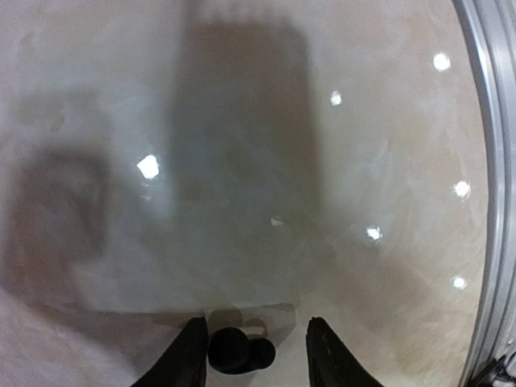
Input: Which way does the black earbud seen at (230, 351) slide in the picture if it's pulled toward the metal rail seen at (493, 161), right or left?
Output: right
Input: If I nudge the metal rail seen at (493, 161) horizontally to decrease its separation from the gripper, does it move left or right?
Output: left
